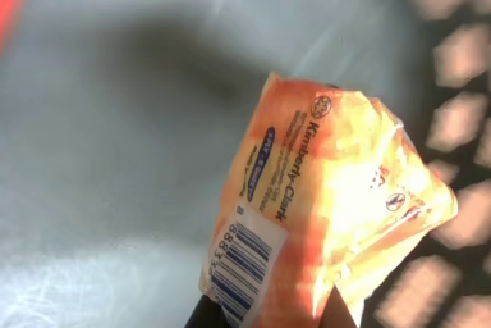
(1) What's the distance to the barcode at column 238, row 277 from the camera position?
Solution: About 0.072 metres.
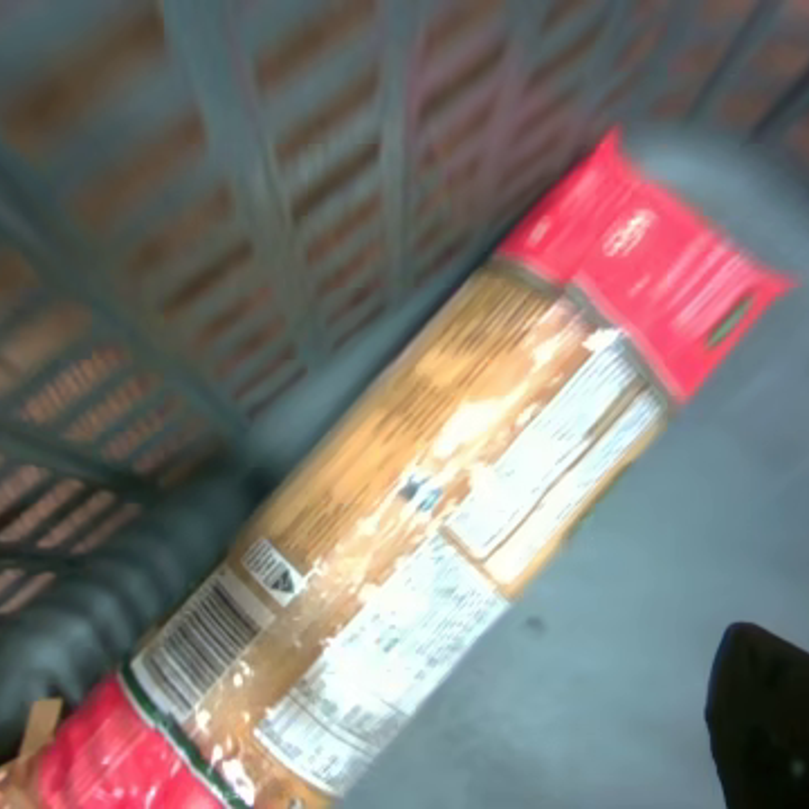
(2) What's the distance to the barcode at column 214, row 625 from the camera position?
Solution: About 0.223 metres.
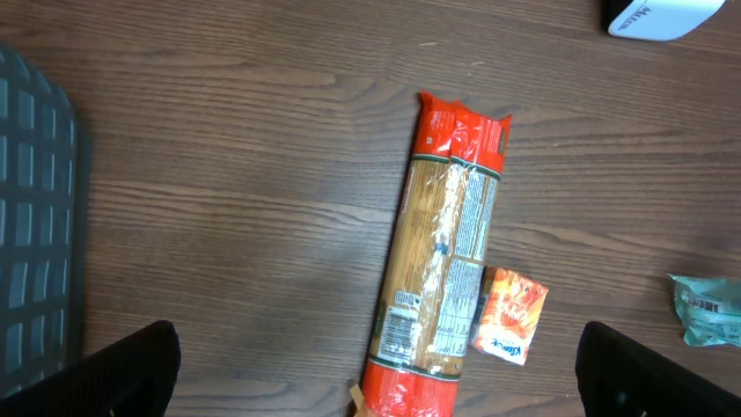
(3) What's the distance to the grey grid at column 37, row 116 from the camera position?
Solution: About 0.244 metres.
